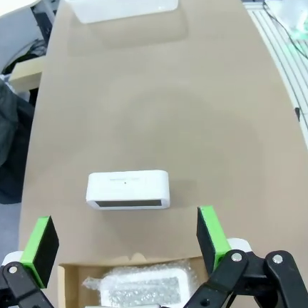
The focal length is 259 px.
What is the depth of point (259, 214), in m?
0.407
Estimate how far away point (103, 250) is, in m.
0.433
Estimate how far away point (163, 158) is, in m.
0.489
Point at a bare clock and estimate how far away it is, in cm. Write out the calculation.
Location: (127, 190)
Opposite edges: (86, 191), (169, 188)
Apparent size = sqrt((169 - 86)**2 + (191 - 188)**2) = 83 px
Actual size ~ 13.3 cm
Distance = focal length * actual size / apparent size = 259 * 13.3 / 83 = 41.5 cm
